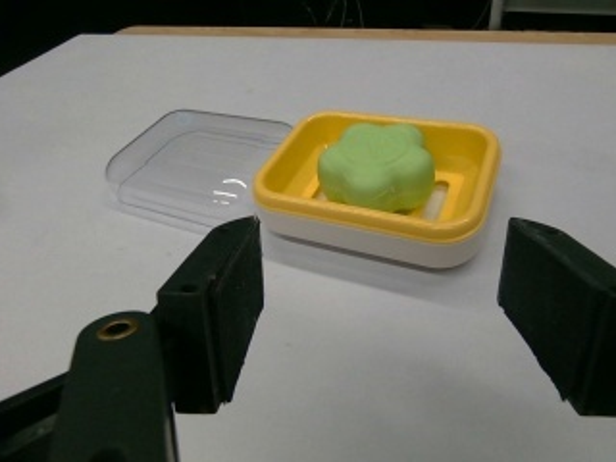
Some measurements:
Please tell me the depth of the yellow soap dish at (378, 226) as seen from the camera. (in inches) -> Roughly 8.2 in from the viewpoint.
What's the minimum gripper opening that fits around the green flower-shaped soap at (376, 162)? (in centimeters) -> About 6.3 cm, judging by the image.
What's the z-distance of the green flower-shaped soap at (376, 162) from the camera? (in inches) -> Its depth is about 8.7 in.
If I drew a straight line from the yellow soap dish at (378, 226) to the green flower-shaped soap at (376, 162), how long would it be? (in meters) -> The distance is about 0.036 m.
